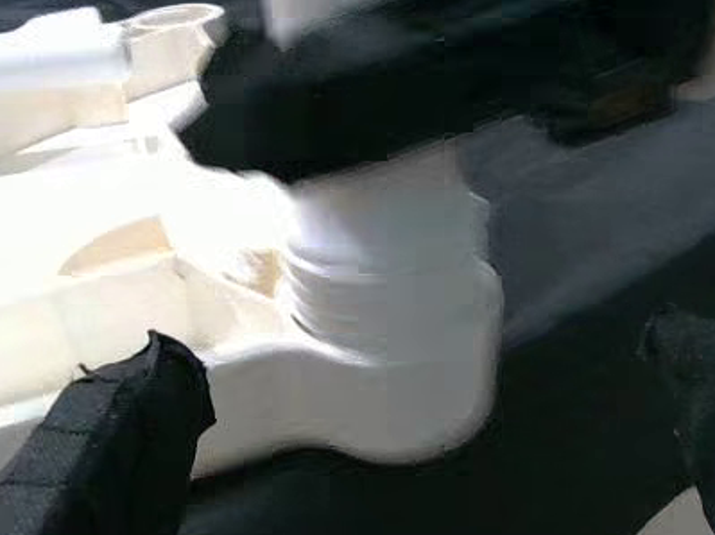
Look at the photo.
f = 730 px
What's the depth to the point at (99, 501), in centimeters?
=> The point at (99, 501) sits about 7.1cm away.
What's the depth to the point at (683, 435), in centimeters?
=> The point at (683, 435) sits about 9.2cm away.
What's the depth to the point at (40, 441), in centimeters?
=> The point at (40, 441) sits about 7.6cm away.
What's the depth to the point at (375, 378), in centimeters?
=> The point at (375, 378) sits about 18.1cm away.
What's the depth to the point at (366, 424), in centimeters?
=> The point at (366, 424) sits about 18.7cm away.
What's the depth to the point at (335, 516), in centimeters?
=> The point at (335, 516) sits about 19.5cm away.
